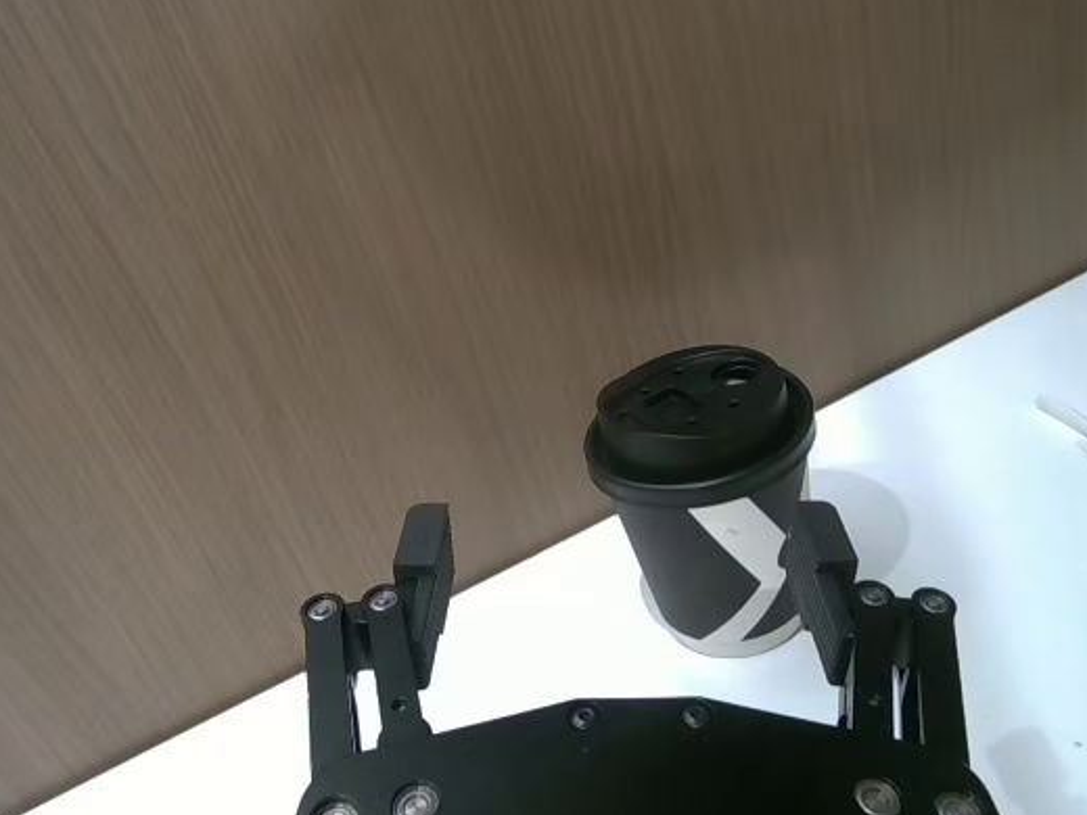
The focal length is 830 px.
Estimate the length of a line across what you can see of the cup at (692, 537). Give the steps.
True size: about 12.2 cm
Edges: (684, 644), (707, 344)
Apparent size = sqrt((707 - 684)^2 + (644 - 344)^2) = 301 px
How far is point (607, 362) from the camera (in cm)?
41.4
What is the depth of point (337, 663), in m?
0.146
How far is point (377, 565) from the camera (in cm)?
39.4
